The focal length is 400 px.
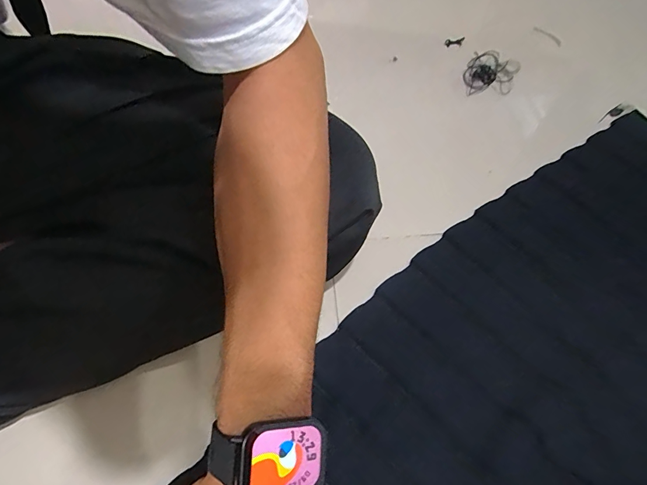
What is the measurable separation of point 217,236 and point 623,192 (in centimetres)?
46.3

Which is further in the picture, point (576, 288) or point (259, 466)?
point (576, 288)

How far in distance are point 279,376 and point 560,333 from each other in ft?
0.95

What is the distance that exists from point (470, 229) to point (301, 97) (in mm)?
253

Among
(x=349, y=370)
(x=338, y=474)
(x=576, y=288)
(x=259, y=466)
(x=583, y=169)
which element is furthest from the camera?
(x=583, y=169)

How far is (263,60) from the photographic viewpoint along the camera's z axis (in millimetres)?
235

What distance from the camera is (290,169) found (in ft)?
0.76

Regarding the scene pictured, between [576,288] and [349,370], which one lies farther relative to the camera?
[576,288]

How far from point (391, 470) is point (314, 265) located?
0.18m

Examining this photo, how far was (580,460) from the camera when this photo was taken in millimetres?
309

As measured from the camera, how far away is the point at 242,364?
221 millimetres

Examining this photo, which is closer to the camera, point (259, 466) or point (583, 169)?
point (259, 466)

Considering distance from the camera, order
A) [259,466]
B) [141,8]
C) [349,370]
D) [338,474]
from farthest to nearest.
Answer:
[349,370]
[338,474]
[141,8]
[259,466]

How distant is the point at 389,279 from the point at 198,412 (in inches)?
7.96

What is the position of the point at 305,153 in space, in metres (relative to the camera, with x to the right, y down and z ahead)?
(-0.010, -0.053, 0.239)

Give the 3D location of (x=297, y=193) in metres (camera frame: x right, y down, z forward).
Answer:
(-0.015, -0.028, 0.235)

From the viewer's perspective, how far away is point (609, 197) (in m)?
0.45

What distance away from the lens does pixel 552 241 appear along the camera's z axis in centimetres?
42.2

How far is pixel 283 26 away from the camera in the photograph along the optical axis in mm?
233

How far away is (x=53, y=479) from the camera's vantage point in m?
0.29

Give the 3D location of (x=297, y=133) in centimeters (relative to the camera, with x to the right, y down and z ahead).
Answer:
(-1.5, -6.4, 23.6)

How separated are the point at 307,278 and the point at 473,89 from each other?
1.346 ft

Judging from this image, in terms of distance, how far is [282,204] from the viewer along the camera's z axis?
0.23 m
